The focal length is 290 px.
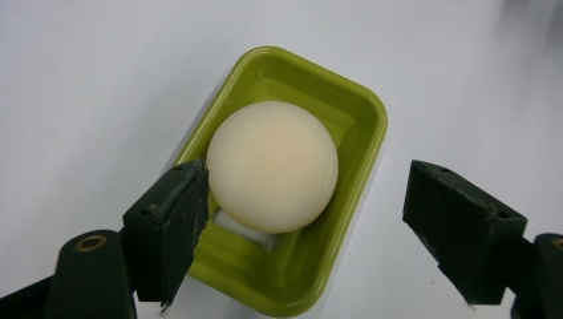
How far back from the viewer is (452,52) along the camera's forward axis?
0.745 ft

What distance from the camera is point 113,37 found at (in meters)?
0.203

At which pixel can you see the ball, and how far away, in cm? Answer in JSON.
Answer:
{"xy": [272, 176], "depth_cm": 13.8}

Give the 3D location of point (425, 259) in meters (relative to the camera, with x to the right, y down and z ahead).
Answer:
(0.089, 0.062, 0.177)

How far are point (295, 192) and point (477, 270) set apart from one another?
0.266 ft

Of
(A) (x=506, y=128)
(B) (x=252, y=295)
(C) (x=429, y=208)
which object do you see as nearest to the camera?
(C) (x=429, y=208)

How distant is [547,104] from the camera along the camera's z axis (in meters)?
0.221

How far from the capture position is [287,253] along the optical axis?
0.162 meters

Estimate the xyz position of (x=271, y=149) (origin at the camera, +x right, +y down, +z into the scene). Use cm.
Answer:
(-0.5, -0.5, 14.1)

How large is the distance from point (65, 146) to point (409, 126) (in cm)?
22.8

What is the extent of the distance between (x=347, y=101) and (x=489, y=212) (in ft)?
0.394

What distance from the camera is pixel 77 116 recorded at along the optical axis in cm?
18.5

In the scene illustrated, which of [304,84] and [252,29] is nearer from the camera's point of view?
[304,84]

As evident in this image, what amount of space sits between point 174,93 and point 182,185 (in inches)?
5.34

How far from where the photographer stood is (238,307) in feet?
0.521

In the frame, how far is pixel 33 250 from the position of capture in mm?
160

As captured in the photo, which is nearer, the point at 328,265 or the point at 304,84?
the point at 328,265

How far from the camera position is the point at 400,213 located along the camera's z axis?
0.184m
